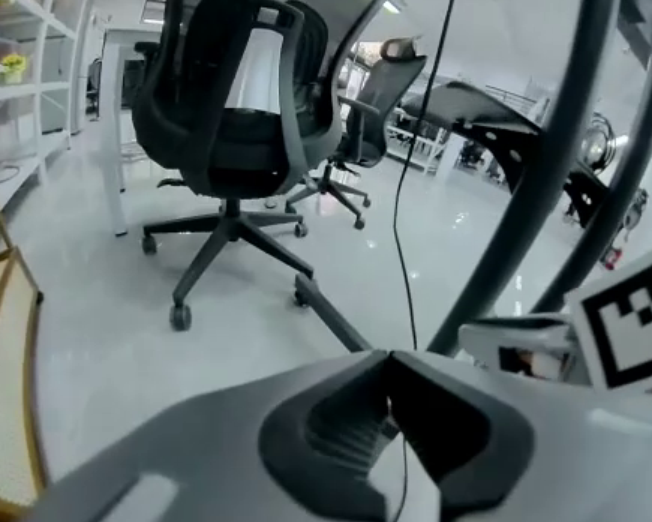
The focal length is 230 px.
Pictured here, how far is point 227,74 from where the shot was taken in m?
0.32

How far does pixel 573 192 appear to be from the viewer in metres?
0.23

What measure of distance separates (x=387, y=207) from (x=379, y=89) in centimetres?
82.1

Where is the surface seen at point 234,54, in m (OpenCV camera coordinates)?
(-0.182, -0.348, 0.308)

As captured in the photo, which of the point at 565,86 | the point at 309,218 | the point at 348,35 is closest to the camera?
the point at 565,86

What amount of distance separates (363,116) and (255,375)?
1031 mm

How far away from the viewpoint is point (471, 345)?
18.5 cm

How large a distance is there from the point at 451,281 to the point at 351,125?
87.8 cm

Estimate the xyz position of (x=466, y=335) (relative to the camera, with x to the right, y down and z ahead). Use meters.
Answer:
(0.135, 0.077, 0.191)

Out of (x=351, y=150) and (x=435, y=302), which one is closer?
(x=435, y=302)

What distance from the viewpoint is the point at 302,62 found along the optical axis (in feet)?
1.31

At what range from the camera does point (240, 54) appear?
0.31 m

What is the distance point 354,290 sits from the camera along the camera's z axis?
2.727 ft

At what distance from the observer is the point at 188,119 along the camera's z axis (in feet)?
1.19

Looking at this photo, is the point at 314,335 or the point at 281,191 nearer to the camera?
the point at 281,191

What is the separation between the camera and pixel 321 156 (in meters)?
0.52

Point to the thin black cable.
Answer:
[399, 248]

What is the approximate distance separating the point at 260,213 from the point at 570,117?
89.8 cm
